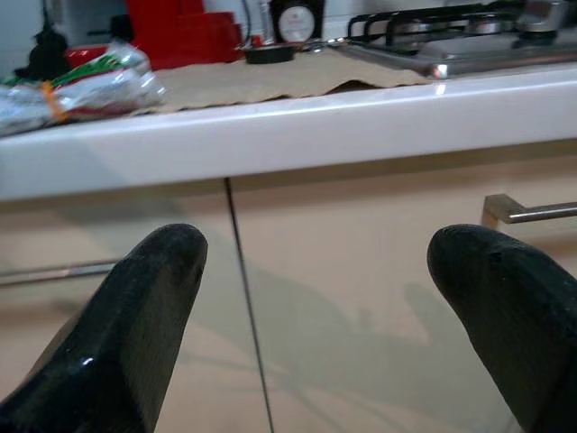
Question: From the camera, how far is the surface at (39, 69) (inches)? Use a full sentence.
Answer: The z-distance from the camera to the surface at (39, 69) is 18 inches.

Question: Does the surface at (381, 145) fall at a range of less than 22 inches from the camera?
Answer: yes

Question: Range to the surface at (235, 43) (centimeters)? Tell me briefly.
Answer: The surface at (235, 43) sits 53 centimeters from the camera.

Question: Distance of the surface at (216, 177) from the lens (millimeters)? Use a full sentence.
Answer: The surface at (216, 177) appears at a camera distance of 226 millimeters.

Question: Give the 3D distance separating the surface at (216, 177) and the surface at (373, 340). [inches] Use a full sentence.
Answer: The segment joining the surface at (216, 177) and the surface at (373, 340) has a length of 8 inches.

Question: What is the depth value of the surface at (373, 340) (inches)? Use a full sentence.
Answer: From where the picture was taken, the surface at (373, 340) is about 12 inches away.

